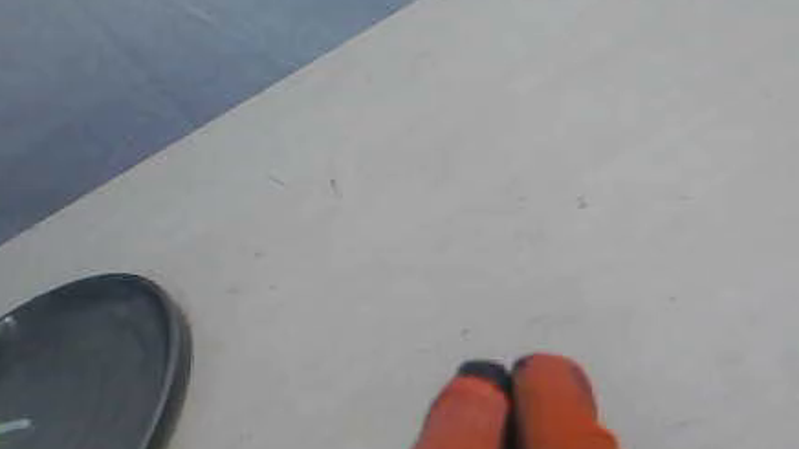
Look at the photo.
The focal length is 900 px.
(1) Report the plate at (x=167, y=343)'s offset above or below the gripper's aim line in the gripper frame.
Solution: down by 17.3 centimetres
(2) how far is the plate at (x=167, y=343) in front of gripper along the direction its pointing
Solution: 32.4 centimetres
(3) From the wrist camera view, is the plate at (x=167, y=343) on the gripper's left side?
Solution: yep
